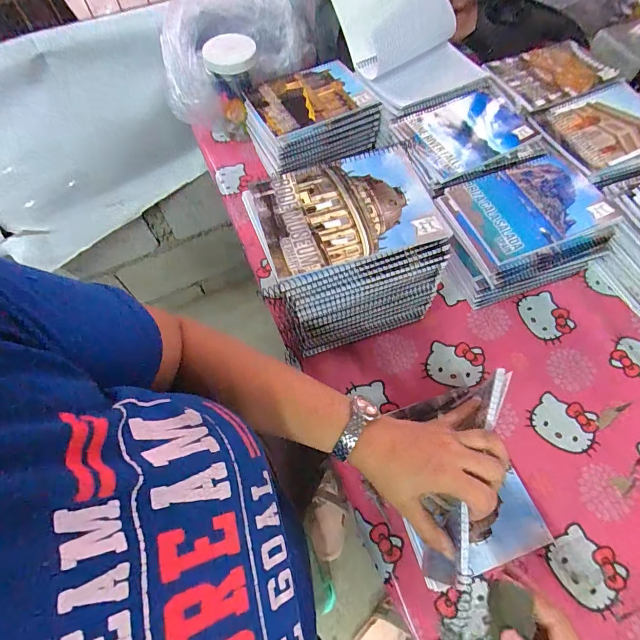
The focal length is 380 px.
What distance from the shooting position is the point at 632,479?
1.583 feet

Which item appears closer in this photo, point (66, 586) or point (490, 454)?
point (66, 586)

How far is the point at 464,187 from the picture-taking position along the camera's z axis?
57.1cm

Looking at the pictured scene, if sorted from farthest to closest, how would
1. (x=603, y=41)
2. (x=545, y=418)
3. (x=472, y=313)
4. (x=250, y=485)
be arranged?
(x=603, y=41) > (x=472, y=313) > (x=545, y=418) > (x=250, y=485)

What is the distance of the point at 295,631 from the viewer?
9.42 inches

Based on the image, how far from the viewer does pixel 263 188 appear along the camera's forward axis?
45.9cm

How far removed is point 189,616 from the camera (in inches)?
7.51

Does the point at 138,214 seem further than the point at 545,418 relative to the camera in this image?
Yes

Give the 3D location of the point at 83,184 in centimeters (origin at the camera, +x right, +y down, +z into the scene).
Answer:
(-55.5, -31.9, 89.4)

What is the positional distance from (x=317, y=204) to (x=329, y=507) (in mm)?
909

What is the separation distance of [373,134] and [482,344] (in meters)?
0.428

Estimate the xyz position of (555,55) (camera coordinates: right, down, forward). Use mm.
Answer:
(438, -492, 708)

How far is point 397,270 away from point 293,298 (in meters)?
0.130

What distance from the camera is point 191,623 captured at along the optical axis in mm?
190

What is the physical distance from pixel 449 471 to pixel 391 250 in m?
0.230

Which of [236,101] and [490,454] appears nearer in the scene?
[490,454]

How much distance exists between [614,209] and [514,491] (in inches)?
15.96

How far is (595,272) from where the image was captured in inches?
24.06

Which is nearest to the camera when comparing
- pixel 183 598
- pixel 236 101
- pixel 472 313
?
pixel 183 598

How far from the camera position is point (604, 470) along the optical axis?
49.0 centimetres

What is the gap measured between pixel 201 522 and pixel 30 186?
3.054 ft

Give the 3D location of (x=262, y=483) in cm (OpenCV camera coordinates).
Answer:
(-4.0, 11.3, 26.3)

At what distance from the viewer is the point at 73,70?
73.4cm
